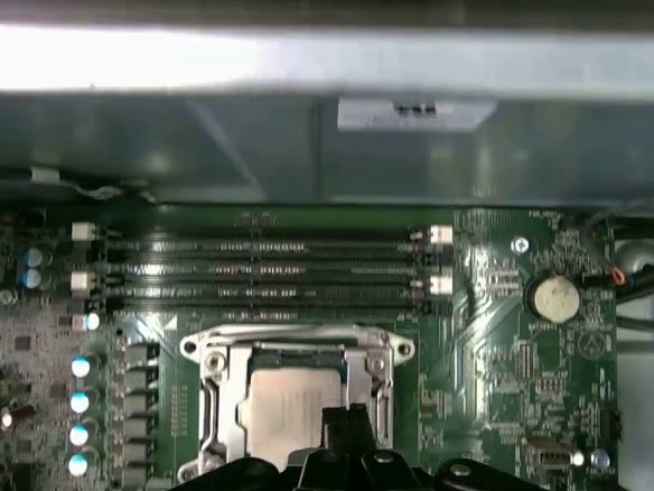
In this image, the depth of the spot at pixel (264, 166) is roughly 13.5 centimeters.
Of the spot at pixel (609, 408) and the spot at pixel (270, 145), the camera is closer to the spot at pixel (270, 145).
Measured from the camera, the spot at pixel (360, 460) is 11.7 centimeters away.
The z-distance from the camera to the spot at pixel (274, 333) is 19.2 centimeters.
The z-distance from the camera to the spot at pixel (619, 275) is 17.9 centimeters.
